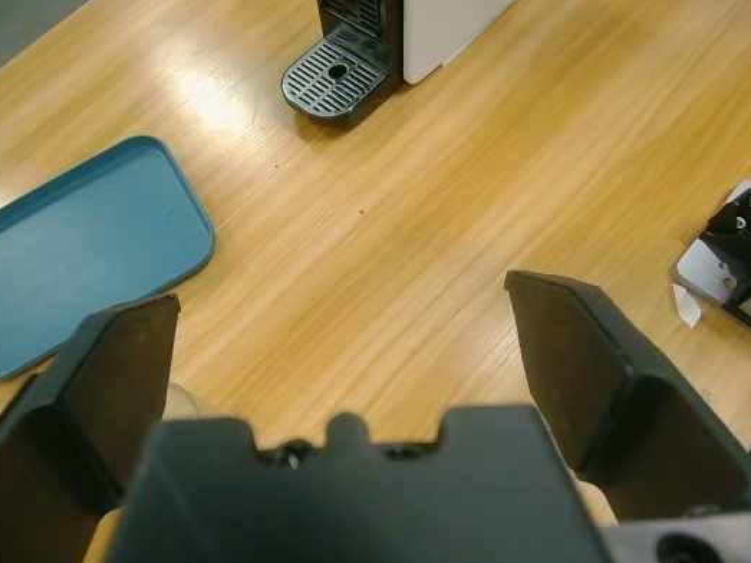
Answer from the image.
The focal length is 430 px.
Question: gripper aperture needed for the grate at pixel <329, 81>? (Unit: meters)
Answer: Somewhere near 0.073 meters.

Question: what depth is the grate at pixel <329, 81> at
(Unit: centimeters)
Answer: I'd estimate 39.1 centimeters.

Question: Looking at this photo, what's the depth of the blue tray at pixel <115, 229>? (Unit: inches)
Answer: The camera is 15.8 inches from the blue tray at pixel <115, 229>.

